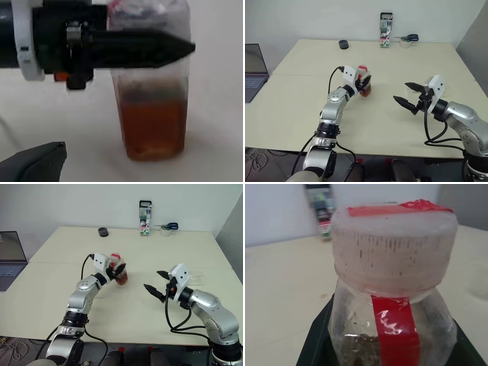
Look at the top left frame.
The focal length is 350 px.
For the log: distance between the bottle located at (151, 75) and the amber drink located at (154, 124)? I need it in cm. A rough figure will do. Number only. 5
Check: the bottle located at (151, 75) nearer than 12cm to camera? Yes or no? no
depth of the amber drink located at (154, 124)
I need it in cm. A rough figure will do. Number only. 28
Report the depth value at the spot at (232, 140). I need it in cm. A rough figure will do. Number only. 32
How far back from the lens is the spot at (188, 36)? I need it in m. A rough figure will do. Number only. 0.25
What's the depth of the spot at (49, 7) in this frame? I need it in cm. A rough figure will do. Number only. 25
